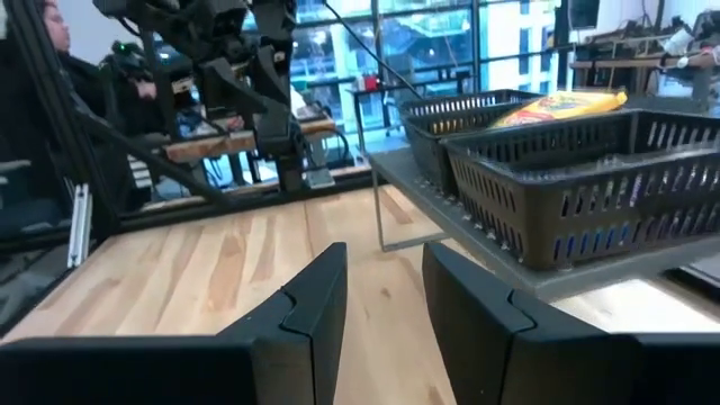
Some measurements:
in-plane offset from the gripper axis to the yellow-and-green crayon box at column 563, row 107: Right: 16 centimetres and up: 2 centimetres.
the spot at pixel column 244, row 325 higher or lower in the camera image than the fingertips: Lower.
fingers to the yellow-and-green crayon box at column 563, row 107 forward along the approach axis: 21 centimetres.
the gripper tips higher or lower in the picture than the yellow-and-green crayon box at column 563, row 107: Lower.
